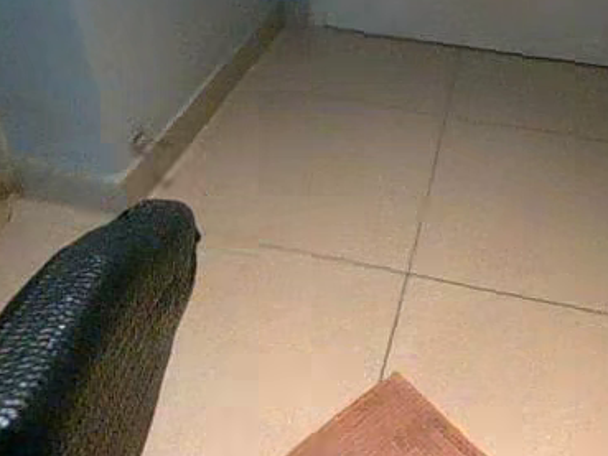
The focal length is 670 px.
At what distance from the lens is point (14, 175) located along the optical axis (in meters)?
1.247

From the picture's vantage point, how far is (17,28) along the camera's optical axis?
102.4 centimetres

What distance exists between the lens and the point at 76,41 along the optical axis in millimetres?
1003

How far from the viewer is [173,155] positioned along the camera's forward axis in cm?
129.1

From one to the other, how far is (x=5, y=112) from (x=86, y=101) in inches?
6.91

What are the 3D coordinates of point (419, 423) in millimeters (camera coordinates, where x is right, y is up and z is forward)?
(156, -262, 916)

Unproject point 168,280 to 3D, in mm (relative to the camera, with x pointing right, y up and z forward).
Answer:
(-17, -6, 86)

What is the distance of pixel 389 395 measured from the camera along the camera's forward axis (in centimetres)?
94.6

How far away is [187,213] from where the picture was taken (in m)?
0.108

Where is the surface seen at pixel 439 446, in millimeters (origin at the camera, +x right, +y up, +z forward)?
(178, -285, 891)

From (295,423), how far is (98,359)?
894 mm

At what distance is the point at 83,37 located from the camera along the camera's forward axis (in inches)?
39.16

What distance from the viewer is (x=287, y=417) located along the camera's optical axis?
93.2cm

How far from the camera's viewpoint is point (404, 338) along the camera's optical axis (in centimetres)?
100.4
